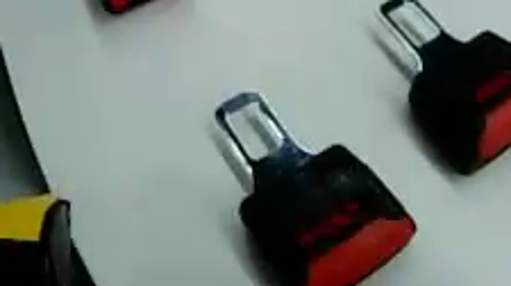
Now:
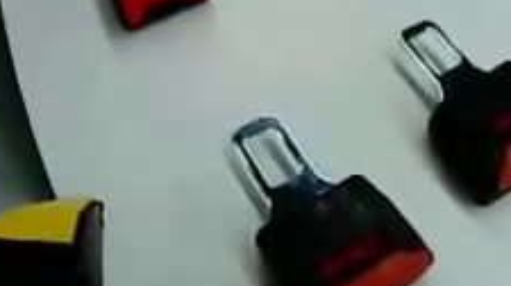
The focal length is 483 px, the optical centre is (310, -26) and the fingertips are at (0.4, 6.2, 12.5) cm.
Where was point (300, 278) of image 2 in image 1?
[283, 248]
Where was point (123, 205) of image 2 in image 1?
[109, 184]
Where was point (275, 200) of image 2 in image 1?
[258, 173]
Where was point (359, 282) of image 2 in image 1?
[341, 252]
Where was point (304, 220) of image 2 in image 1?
[285, 191]
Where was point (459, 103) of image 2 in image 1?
[438, 74]
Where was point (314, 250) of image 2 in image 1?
[295, 221]
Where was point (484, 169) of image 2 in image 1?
[466, 138]
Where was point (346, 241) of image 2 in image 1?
[327, 211]
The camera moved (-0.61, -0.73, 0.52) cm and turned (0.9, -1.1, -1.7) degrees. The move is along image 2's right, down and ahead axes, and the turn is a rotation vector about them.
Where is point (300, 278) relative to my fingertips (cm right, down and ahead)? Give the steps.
In image 1: (283, 248)
Lens distortion: too large to triangulate
Estimated depth ≈ 14.1 cm
Right of the camera ≈ -0.3 cm
Down from the camera ≈ 10.3 cm
From the fingertips = (right, down, depth) − fingertips = (-0.3, 10.3, 14.1) − (0.4, 6.2, 12.5) = (-0.7, 4.1, 1.6) cm
Is that point where the fingertips would close? no
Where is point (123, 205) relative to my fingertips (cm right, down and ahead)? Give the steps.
In image 1: (109, 184)
Lens distortion: too large to triangulate
Estimated depth ≈ 17.6 cm
Right of the camera ≈ -7.9 cm
Down from the camera ≈ 9.7 cm
From the fingertips = (right, down, depth) − fingertips = (-7.9, 9.7, 17.6) − (0.4, 6.2, 12.5) = (-8.3, 3.5, 5.1) cm
Is that point where the fingertips would close? no
